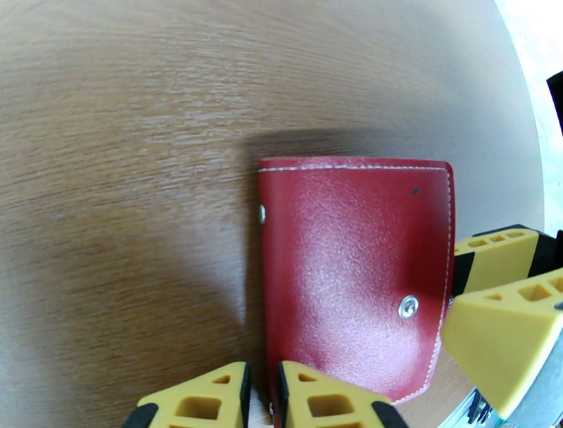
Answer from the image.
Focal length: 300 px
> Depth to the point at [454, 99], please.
About 151 mm.
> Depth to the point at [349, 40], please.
About 109 mm.
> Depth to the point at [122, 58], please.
About 71 mm.
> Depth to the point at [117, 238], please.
About 75 mm.
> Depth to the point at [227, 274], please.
About 90 mm.
